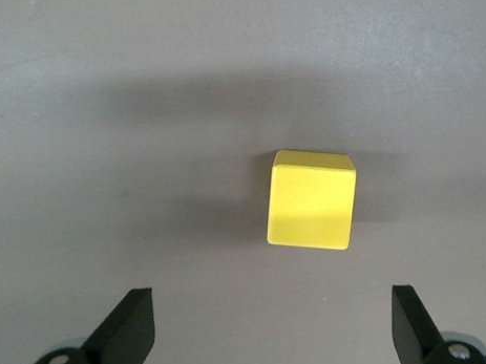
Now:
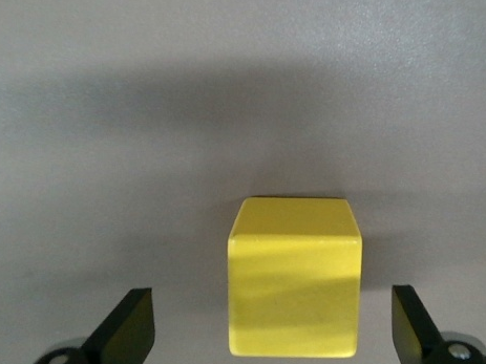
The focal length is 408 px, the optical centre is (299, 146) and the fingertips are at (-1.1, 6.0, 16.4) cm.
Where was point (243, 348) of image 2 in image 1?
[276, 239]
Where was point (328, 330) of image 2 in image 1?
[331, 229]
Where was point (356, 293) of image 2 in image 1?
[350, 205]
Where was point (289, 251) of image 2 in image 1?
[309, 176]
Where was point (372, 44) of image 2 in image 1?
[371, 51]
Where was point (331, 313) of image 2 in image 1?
[333, 218]
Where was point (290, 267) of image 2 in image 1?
[310, 187]
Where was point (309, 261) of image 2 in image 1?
[321, 183]
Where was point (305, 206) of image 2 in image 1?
[319, 155]
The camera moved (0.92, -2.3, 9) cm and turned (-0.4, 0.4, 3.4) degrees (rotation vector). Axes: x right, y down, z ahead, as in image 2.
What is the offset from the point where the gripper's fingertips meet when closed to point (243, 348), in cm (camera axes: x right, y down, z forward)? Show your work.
In image 1: (276, 239)
Lens distortion: small
Without the rotation = (276, 239) rotated by (0.4, -0.4, -3.4) degrees = (279, 237)
Disparity in y = 237 - 348 = -111 px
Pixels from centre = 237 - 146 = 91 px
Depth = (focal length * move down - pixels from centre * move ahead) / disparity = (408 * (-2.3) - 91 * 9) / (-111) = (-938.4 - 819) / (-111) = -1757.4 / (-111) = 15.8 cm
Right of the camera = (x - centre x) * depth / focal length = (243 - 299) * 15.8 / 408 = -2.2 cm
Down from the camera = (y - centre y) * depth / focal length = (348 - 146) * 15.8 / 408 = 7.8 cm
Offset = (right, down, depth) - fingertips = (-2.2, 7.8, 15.8) - (-1.1, 6.0, 16.4) = (-1.1, 1.8, -0.6) cm
Between the fingers? no
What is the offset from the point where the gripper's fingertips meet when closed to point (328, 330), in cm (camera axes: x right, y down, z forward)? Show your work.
In image 1: (331, 229)
Lens distortion: small
Without the rotation = (331, 229) rotated by (0.4, -0.4, -3.4) degrees = (333, 224)
Disparity in y = 224 - 330 = -106 px
Pixels from centre = 224 - 146 = 78 px
Depth = (focal length * move down - pixels from centre * move ahead) / disparity = (408 * (-2.3) - 78 * 9) / (-106) = (-938.4 - 702) / (-106) = -1640.4 / (-106) = 15.5 cm
Right of the camera = (x - centre x) * depth / focal length = (328 - 299) * 15.5 / 408 = 1.1 cm
Down from the camera = (y - centre y) * depth / focal length = (330 - 146) * 15.5 / 408 = 7.0 cm
Offset = (right, down, depth) - fingertips = (1.1, 7.0, 15.5) - (-1.1, 6.0, 16.4) = (2.2, 1.0, -0.9) cm
Between the fingers? maybe
